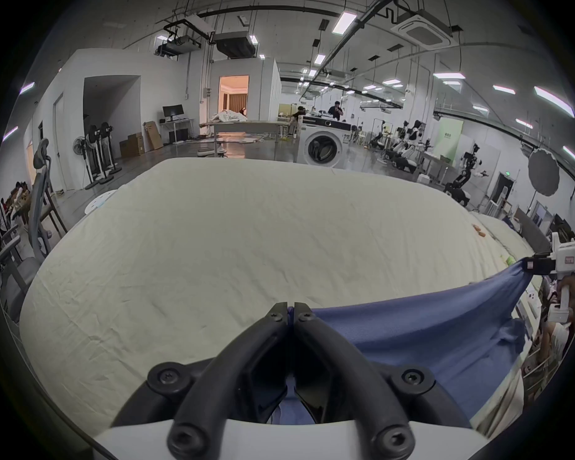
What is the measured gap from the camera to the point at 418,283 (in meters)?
0.31

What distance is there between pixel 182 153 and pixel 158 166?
3505mm

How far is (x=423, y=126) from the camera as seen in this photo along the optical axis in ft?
15.49

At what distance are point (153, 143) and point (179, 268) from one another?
18.528 ft

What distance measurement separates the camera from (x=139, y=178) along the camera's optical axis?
61.2cm

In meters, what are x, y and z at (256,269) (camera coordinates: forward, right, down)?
(0.313, -0.057, 0.073)

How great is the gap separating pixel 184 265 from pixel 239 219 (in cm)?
18.5

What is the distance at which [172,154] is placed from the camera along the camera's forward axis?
3.41m

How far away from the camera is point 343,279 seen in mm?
314

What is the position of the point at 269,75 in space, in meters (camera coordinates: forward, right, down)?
(4.709, -0.696, -5.588)

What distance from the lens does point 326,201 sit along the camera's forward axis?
56.9cm

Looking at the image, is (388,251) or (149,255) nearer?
(149,255)

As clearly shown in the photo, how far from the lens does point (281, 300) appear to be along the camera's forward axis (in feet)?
0.88

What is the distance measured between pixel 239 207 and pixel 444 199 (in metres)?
1.24

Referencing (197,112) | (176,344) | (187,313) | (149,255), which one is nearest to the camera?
(176,344)

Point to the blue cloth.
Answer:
[412,331]

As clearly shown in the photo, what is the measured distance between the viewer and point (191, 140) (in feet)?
16.15

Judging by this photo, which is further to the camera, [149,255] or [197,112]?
[197,112]
